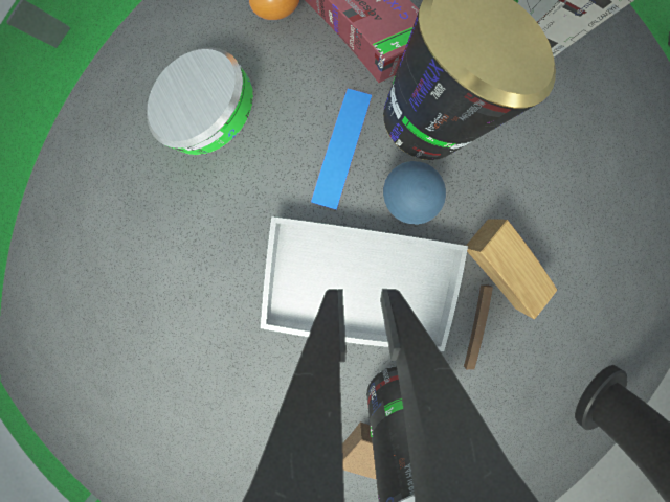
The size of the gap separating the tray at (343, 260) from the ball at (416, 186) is 0.4in.
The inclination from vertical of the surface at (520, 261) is 90°.
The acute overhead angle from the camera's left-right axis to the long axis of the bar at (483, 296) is 86°.
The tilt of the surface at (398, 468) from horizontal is 90°.
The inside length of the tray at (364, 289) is 5.3in.
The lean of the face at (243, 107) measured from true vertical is 0°.
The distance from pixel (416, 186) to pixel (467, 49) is 3.6in.
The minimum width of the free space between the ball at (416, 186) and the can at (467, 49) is 0.3in.
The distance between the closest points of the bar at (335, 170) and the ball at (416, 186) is 1.2in.
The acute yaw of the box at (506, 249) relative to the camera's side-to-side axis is 43°.
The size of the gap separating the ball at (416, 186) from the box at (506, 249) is 1.6in.
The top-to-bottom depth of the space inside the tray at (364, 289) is 0.5in.
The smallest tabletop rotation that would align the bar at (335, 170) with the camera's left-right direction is 73°.
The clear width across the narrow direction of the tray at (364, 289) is 3.0in.
